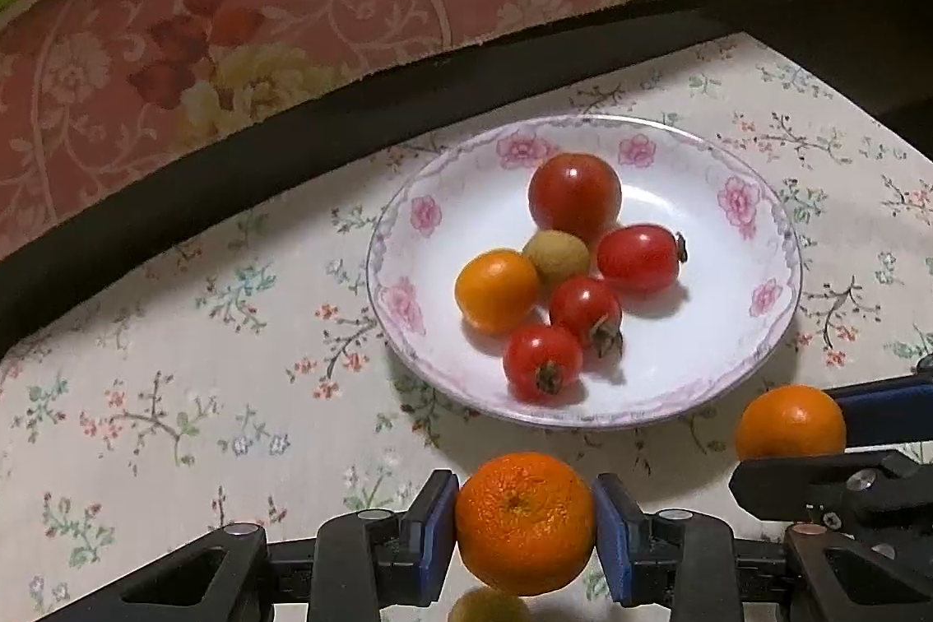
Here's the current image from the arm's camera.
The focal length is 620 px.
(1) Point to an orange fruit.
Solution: (497, 292)
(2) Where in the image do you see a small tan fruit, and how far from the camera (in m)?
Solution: (556, 257), 0.25 m
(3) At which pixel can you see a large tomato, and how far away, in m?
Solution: (575, 191), 0.26 m
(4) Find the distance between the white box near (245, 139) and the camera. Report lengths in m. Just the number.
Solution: not visible
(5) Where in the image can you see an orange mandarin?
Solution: (526, 522)
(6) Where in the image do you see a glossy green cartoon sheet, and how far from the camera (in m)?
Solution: not visible
